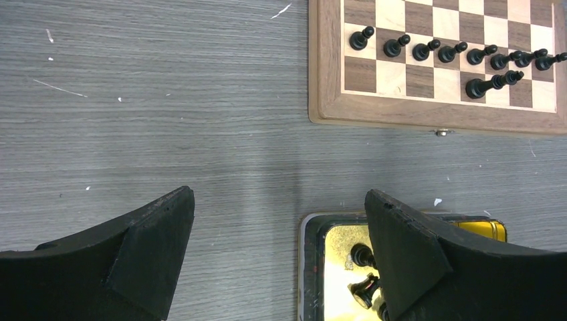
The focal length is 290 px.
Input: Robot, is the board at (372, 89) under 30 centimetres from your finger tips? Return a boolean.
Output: True
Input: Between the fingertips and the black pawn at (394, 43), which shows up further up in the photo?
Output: The black pawn at (394, 43).
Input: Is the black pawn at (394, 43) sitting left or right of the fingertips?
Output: Right.
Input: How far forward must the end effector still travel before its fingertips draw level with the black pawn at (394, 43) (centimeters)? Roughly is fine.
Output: 16 centimetres.
